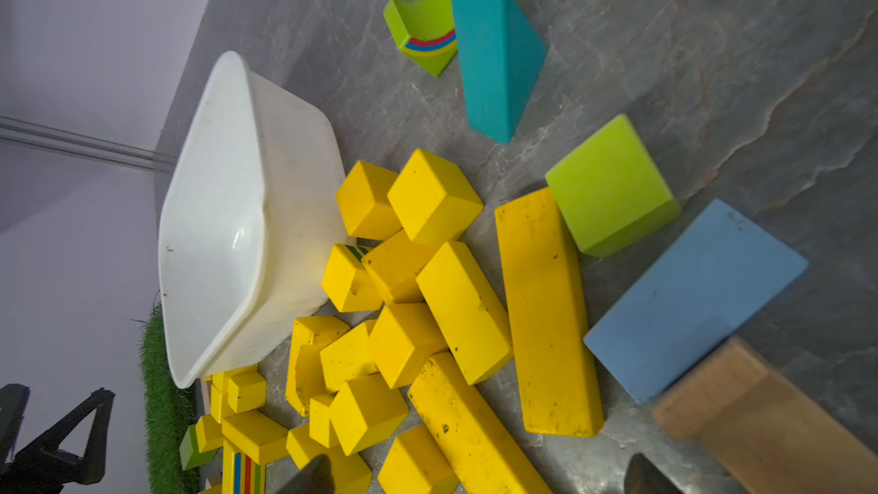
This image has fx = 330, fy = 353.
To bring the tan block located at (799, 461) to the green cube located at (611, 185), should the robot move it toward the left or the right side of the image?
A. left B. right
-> A
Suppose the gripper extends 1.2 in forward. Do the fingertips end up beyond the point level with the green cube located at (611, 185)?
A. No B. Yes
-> A
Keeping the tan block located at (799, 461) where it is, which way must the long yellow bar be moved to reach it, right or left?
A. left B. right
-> B
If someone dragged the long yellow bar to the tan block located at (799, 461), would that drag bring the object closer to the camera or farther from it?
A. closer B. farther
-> A
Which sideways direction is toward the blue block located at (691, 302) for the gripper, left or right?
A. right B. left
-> A
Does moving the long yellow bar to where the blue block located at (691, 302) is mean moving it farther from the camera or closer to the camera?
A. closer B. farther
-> A
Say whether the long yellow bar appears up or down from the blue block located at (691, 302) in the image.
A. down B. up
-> A
